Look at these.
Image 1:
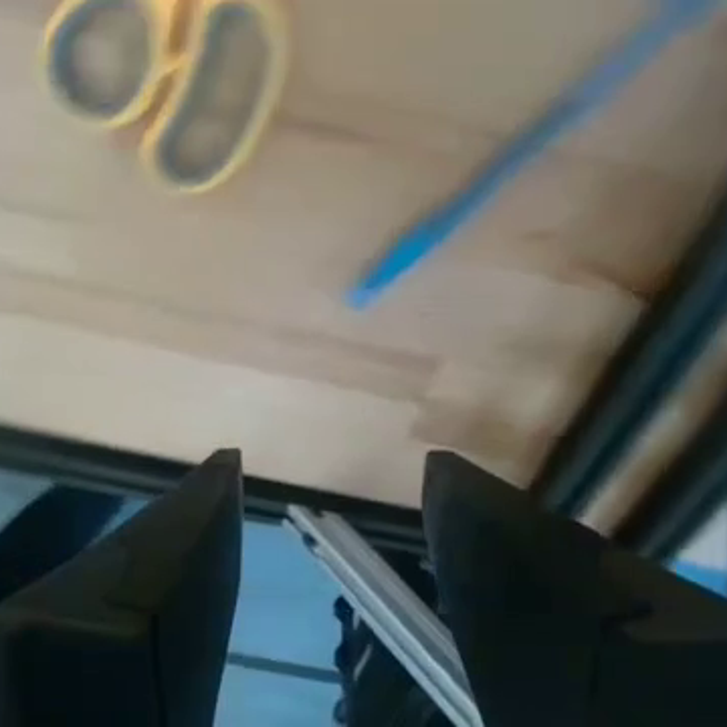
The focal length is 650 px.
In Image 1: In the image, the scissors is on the left.
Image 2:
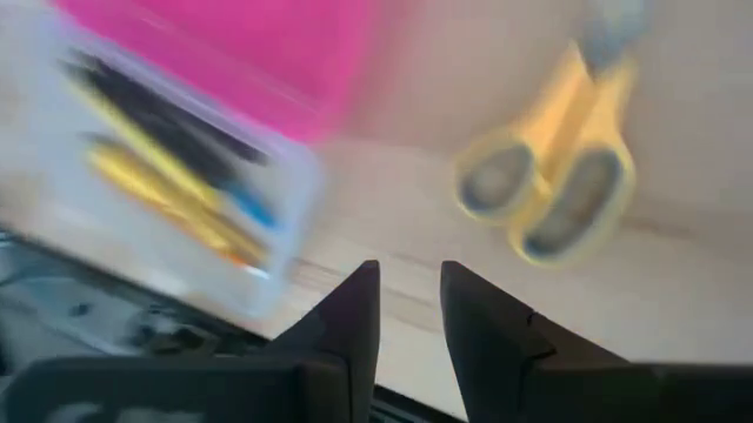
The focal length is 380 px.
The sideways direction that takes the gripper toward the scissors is right.
